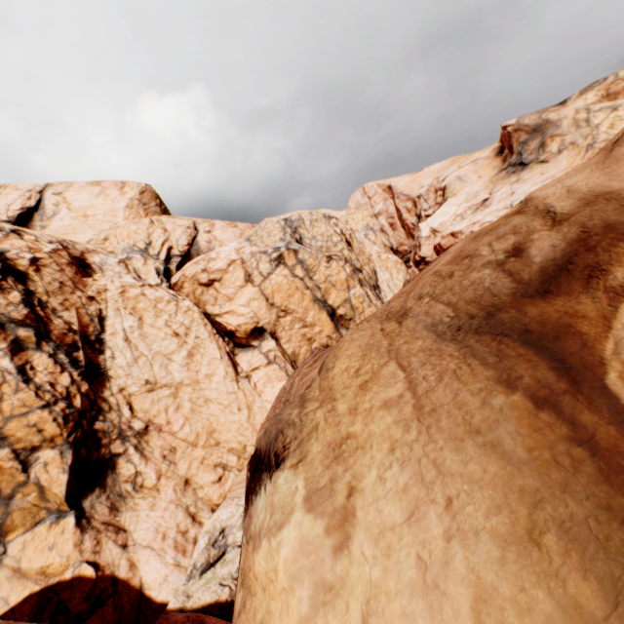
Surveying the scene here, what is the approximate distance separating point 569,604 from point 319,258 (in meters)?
31.7

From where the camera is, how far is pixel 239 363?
94.6 feet

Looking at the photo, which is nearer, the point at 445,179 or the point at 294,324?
the point at 294,324

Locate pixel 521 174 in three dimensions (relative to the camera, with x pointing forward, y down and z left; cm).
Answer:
(2894, -1280, -1940)

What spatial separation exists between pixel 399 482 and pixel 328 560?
0.66 meters

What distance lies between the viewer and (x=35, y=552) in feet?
49.1

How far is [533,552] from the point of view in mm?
1598

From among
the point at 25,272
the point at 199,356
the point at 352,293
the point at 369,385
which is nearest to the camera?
the point at 369,385

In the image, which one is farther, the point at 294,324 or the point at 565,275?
the point at 294,324

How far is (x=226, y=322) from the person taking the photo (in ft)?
94.2

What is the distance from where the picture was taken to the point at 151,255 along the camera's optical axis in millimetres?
29391

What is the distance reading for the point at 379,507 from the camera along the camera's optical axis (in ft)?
6.75

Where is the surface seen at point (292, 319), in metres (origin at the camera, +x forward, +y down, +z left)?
(30.73, 0.72, 1.97)

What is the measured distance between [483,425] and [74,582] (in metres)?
20.6

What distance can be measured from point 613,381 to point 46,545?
22.5m

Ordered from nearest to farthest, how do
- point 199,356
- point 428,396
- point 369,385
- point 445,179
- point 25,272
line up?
point 428,396 → point 369,385 → point 25,272 → point 199,356 → point 445,179

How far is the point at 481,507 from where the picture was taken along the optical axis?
1.83 m

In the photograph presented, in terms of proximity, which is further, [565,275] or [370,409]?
[565,275]

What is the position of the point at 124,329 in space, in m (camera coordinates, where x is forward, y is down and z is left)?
(22.86, 1.25, 13.75)

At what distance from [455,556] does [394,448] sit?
0.73 metres

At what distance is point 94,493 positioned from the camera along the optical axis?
17625 millimetres

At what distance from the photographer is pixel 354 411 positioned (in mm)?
2816

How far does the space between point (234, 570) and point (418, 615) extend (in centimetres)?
1909
